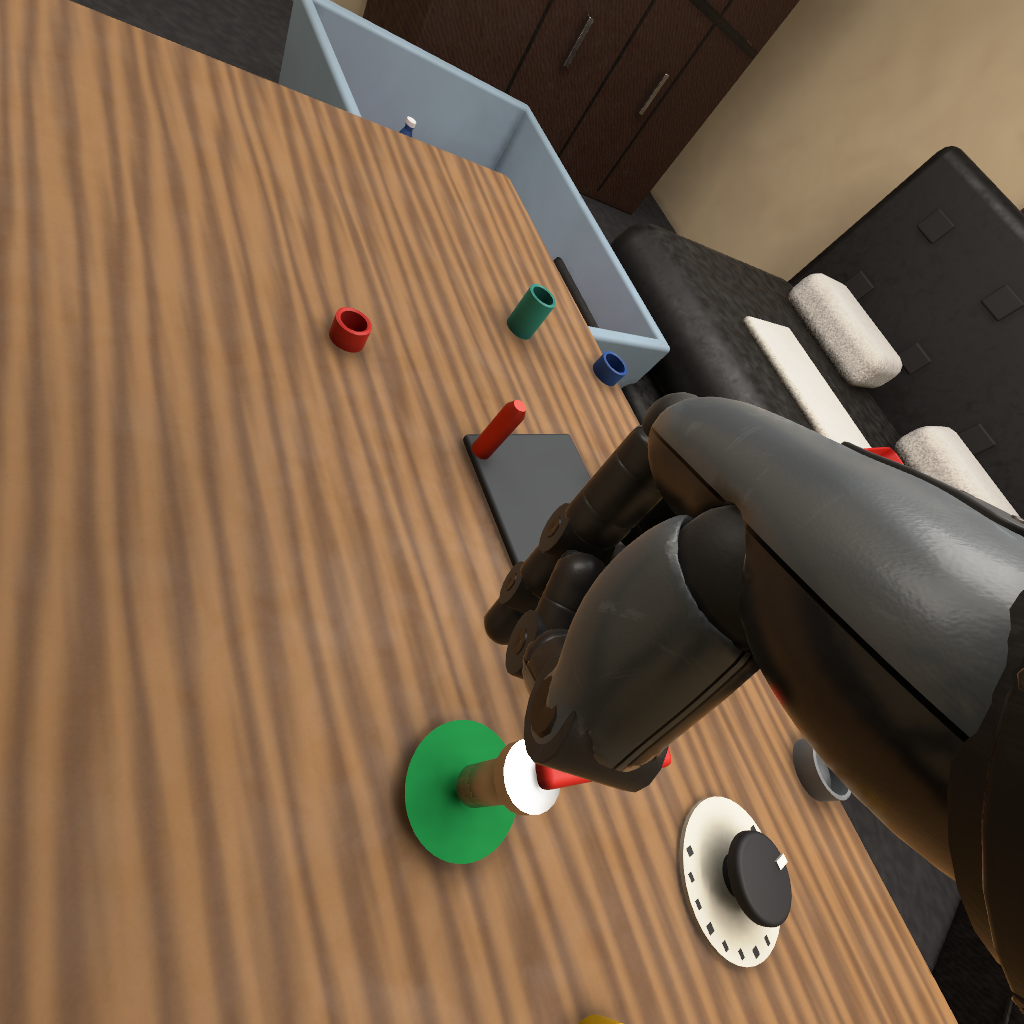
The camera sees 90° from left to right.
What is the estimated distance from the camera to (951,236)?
2290mm

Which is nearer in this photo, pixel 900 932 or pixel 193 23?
pixel 900 932

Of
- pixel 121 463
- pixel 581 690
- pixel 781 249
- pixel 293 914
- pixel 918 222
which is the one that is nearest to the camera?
pixel 581 690

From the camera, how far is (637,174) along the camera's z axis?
3.146m

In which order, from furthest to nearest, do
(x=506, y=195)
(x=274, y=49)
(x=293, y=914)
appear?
(x=274, y=49) > (x=506, y=195) > (x=293, y=914)

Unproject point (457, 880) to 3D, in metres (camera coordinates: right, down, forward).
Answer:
(-0.033, 0.221, 0.308)

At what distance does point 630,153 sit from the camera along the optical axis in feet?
9.816

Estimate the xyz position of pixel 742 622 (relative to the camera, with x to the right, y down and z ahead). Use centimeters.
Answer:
(3.4, 1.6, 7.6)

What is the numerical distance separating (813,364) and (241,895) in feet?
7.790

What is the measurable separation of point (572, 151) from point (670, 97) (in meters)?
0.577

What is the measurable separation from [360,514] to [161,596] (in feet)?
0.448

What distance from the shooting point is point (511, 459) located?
1.620 ft

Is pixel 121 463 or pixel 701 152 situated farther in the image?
pixel 701 152

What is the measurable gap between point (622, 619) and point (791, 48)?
4445 millimetres

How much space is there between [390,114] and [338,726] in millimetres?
2383

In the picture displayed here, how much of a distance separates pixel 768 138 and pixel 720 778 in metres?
4.074

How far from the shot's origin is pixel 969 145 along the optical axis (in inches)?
100.05

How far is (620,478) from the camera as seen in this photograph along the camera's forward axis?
0.138 meters

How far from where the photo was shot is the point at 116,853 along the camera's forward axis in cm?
23.8

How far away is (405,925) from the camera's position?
0.931 ft

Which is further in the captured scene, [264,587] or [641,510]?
[264,587]

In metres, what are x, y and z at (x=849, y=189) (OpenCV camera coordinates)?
(1.934, -1.848, 2.942)

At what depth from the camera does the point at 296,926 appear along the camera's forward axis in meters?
0.260
